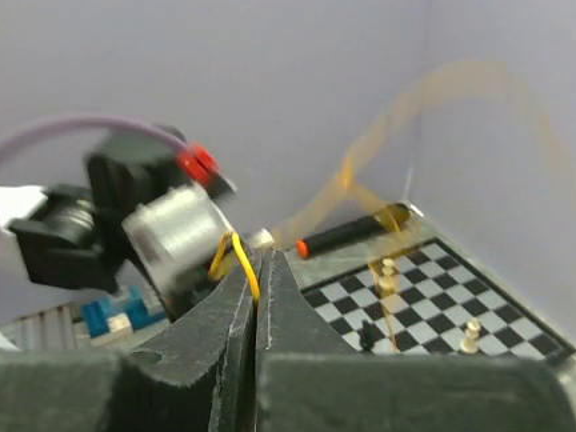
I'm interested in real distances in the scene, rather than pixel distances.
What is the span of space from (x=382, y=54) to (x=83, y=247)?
0.70m

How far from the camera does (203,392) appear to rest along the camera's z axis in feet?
0.16

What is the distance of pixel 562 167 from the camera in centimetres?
76.3

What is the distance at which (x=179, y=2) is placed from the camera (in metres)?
0.73

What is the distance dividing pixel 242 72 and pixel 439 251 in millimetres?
481

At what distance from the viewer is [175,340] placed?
84 mm

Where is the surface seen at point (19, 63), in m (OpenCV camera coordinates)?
(-0.356, -0.202, 0.678)

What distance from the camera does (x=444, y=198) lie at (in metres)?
1.03

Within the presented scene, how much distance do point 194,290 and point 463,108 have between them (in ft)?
2.48

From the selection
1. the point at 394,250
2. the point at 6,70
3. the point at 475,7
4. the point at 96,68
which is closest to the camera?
the point at 6,70

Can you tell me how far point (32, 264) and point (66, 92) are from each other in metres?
0.40

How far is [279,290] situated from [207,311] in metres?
0.02

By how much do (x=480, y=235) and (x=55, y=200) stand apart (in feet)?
2.51

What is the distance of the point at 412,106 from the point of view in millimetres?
1026

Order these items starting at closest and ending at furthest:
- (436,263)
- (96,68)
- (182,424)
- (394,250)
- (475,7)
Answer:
1. (182,424)
2. (96,68)
3. (475,7)
4. (436,263)
5. (394,250)

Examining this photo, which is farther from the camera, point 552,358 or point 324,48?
point 324,48

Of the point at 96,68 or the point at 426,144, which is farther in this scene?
the point at 426,144

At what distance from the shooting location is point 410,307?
0.86 m

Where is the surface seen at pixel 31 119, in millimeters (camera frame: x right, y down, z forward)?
(-360, -135, 722)

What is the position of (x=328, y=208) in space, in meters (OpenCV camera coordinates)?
(0.082, -0.015, 1.066)

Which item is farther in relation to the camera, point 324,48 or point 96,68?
point 324,48

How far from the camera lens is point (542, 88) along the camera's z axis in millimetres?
758

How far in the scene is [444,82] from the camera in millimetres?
943
